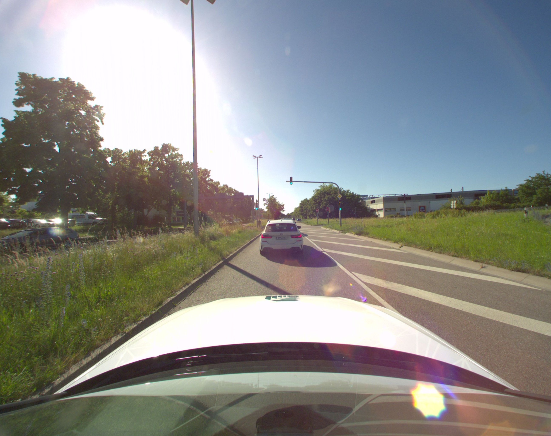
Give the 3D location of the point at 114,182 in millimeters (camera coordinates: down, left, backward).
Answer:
(-3950, 19177, -24026)

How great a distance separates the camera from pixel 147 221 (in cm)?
4500

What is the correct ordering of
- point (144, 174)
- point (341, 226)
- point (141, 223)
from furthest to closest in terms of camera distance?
point (141, 223), point (144, 174), point (341, 226)

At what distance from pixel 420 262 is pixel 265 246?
5288 millimetres

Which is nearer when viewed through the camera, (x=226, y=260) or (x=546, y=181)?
(x=226, y=260)

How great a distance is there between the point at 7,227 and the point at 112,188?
11710 millimetres

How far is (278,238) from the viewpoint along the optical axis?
779 cm

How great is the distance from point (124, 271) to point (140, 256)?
180cm

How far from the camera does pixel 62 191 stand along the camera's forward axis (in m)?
21.1

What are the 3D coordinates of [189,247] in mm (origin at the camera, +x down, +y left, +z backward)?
(1196, 3533, -8114)

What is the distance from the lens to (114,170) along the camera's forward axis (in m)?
25.0

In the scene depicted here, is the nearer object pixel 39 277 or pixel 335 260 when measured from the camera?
pixel 39 277

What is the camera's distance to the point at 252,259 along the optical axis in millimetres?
7699

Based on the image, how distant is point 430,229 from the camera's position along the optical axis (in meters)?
12.8

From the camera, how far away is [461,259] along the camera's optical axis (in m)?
6.63

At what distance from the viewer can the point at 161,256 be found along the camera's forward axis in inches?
245

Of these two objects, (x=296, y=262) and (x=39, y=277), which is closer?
(x=39, y=277)

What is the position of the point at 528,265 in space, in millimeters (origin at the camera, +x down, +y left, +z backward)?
(1231, -6386, -5273)

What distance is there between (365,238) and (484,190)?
75286 millimetres

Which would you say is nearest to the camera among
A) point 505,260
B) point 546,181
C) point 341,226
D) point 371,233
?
point 505,260

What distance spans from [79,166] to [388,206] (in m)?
81.2

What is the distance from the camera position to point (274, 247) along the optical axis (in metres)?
7.70

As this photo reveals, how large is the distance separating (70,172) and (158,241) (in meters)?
23.0
